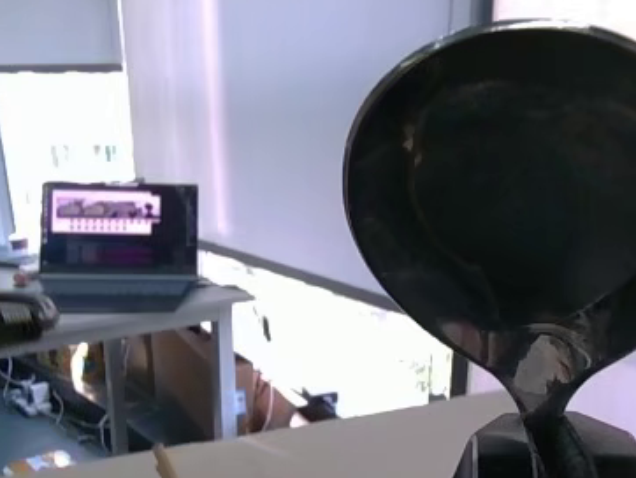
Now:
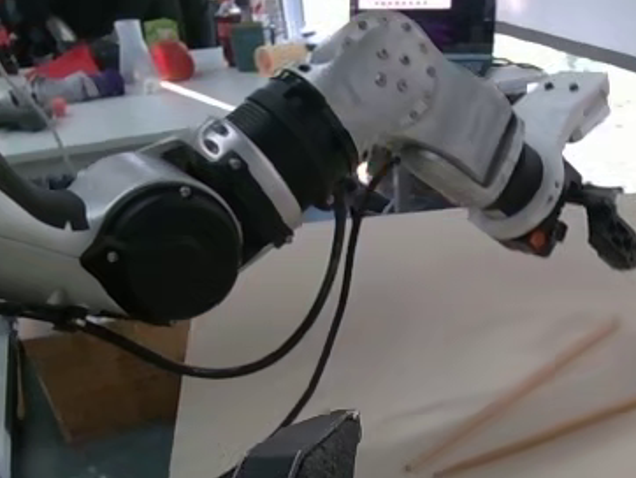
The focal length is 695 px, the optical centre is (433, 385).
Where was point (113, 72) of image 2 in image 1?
out of view
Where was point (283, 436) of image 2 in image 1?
on the gripper
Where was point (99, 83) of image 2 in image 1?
out of view
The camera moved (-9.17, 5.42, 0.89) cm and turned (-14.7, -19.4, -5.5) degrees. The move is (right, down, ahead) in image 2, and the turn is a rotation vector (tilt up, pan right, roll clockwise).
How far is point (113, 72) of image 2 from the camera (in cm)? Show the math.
Match in image 1: out of view, so can't triangulate
Depth by eye ≈ 139.8 cm
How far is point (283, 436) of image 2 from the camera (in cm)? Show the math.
Match in image 1: it moves with the camera, so can't triangulate
Depth by eye ≈ 8.6 cm
